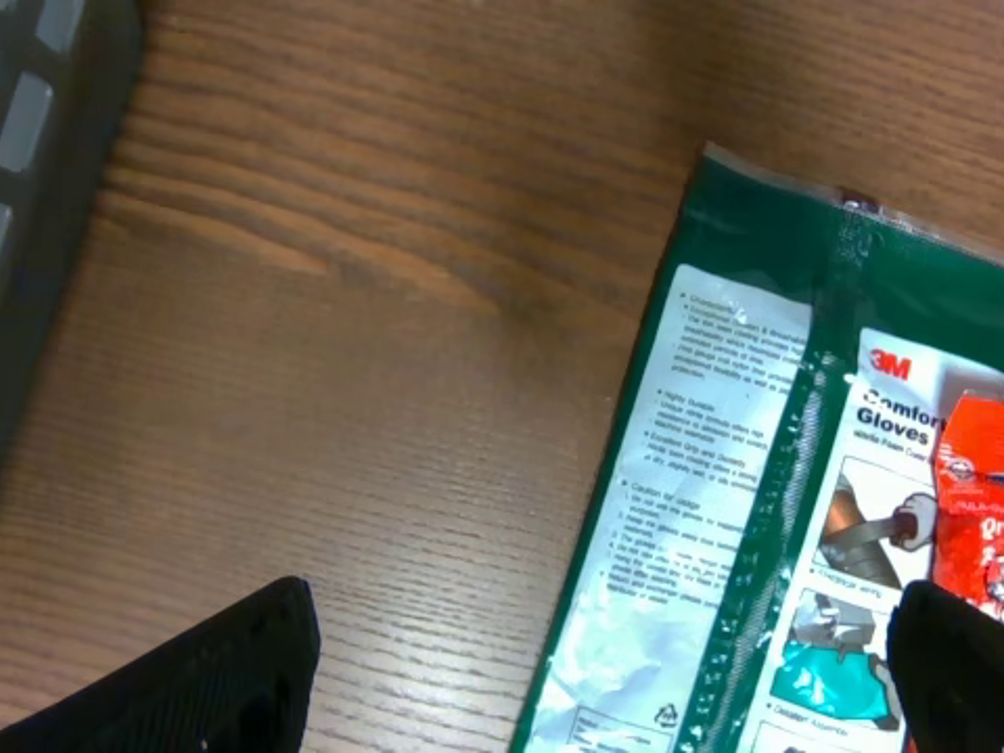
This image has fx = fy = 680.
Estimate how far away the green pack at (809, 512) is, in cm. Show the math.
Real size ~ 11.6 cm
Opposite edges: (608, 447), (930, 552)
Apparent size = sqrt((930 - 608)**2 + (552 - 447)**2) = 339 px
Depth = focal length * real size / apparent size = 680 * 11.6 / 339 = 23.3 cm
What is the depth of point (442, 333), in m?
0.245
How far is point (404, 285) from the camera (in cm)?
24.5
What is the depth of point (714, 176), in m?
0.251
